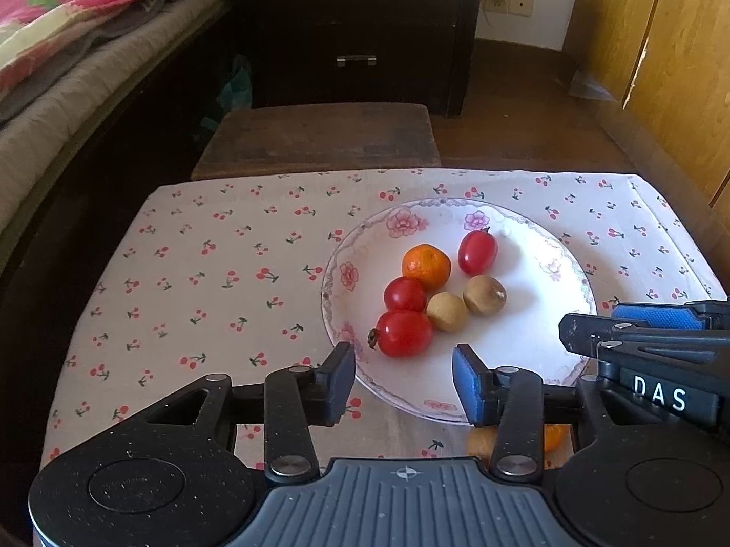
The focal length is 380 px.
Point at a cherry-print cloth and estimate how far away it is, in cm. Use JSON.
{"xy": [212, 281], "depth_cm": 27.5}
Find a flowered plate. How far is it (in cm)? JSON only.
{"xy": [542, 277], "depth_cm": 27.9}
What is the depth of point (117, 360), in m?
0.214
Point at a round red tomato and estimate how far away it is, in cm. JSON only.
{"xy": [402, 332], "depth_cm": 22.5}
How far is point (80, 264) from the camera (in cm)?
27.4
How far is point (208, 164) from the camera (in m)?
0.378
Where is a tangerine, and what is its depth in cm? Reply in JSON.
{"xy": [425, 263], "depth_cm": 26.0}
